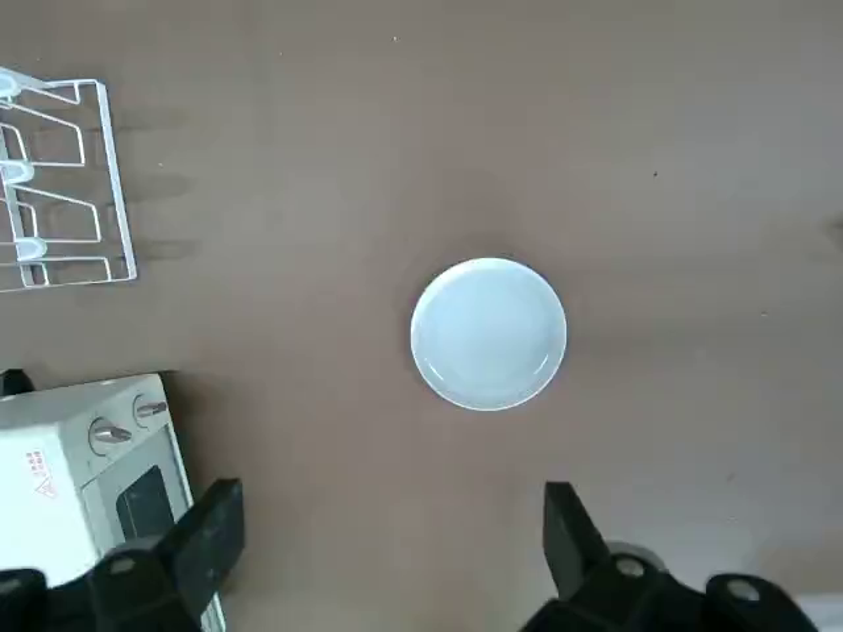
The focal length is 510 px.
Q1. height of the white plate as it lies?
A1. I'd say 1.8 centimeters.

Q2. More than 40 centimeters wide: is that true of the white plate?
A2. No.

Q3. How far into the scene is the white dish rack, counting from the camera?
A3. It's 58.6 centimeters away.

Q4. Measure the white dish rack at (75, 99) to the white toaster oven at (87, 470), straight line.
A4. My estimate is 42.3 centimeters.

